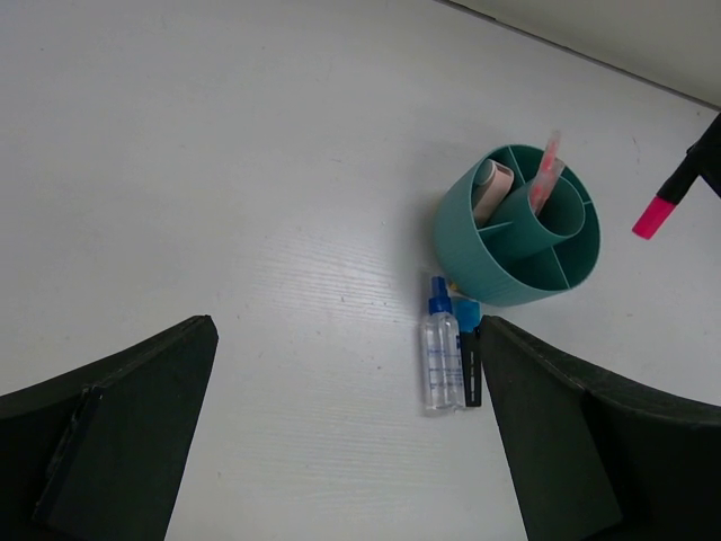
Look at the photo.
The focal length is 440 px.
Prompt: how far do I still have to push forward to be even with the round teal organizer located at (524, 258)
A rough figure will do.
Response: 21 centimetres.

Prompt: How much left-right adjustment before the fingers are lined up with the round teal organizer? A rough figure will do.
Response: Right: 17 centimetres.

